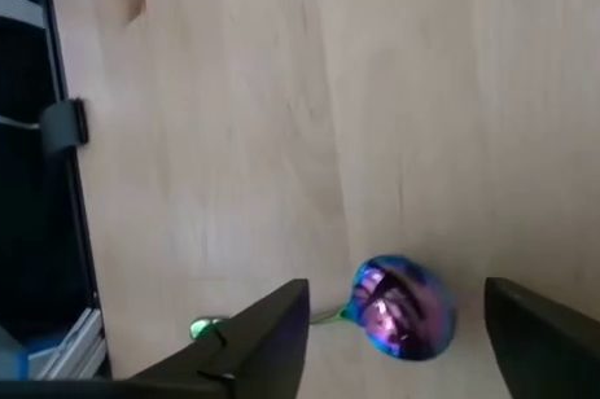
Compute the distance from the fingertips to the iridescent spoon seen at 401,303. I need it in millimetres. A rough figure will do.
roughly 3 millimetres
